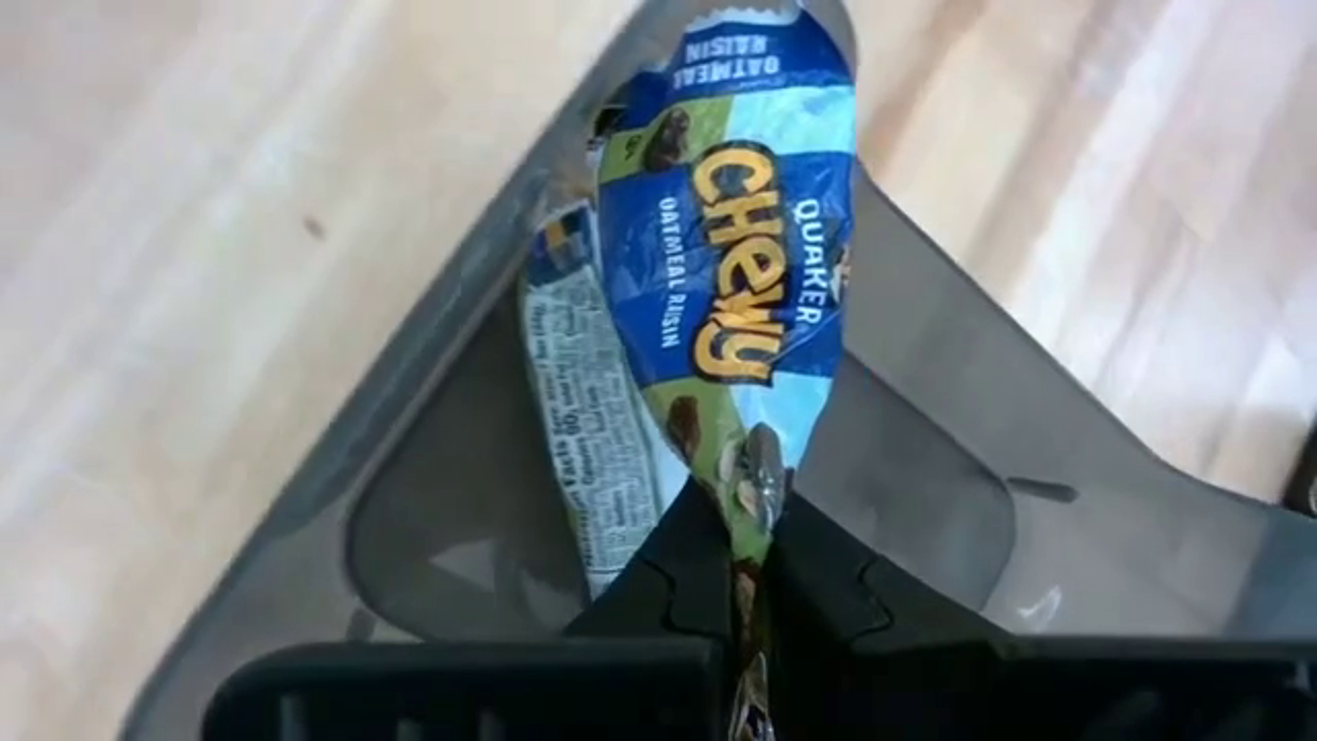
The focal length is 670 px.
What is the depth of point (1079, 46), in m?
0.220
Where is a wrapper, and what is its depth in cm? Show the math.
Position in the image: (729, 151)
Edge pixels: (628, 366), (831, 375)
Apparent size = sqrt((831 - 628)^2 + (375 - 366)^2) = 203 px
Actual size: about 2.7 cm
Depth = focal length * actual size / apparent size = 670 * 2.7 / 203 = 8.9 cm
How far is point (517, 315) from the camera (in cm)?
16.1
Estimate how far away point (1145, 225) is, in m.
0.235
